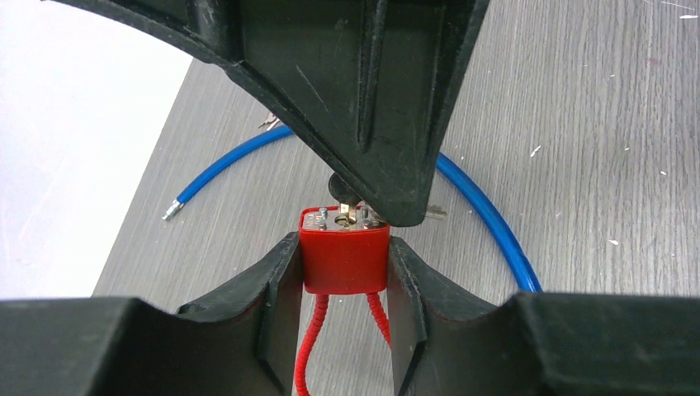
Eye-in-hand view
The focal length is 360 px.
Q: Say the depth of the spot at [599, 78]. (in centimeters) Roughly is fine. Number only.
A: 24
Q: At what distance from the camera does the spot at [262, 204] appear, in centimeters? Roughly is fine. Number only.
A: 37
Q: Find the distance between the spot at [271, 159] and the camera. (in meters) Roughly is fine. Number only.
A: 0.39
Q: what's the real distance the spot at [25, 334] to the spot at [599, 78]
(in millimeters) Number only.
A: 308
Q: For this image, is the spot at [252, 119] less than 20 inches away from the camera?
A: Yes.
